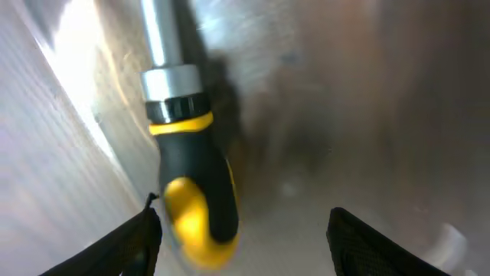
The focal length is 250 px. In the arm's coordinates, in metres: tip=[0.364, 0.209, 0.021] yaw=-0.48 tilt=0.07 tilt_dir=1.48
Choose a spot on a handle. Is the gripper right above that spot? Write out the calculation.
Handle: at (195, 207)
Going straight down, the gripper lands at: (244, 184)
Error right in the image: about -0.017 m
Error up in the image: about 0.009 m, after correcting for the viewing angle (in raw pixels, the point is below the landing spot)
Image right, in the arm's axes = (cos(yaw), sin(yaw)) = (cos(-0.48), sin(-0.48)) = (0.887, -0.462)
Image up, in the arm's axes = (-sin(yaw), cos(yaw)) = (0.462, 0.887)
Move = error right * image right + error up * image up = -0.017 * (0.887, -0.462) + 0.009 * (0.462, 0.887) = (-0.011, 0.016) m
New position = tip + move = (0.364, 0.209) + (-0.011, 0.016) = (0.353, 0.225) m
Length of the move = sqrt((-0.011)^2 + 0.016^2) = 0.019 m
Lined up (within 0.02 m)? 0.019 < 0.02, so yes
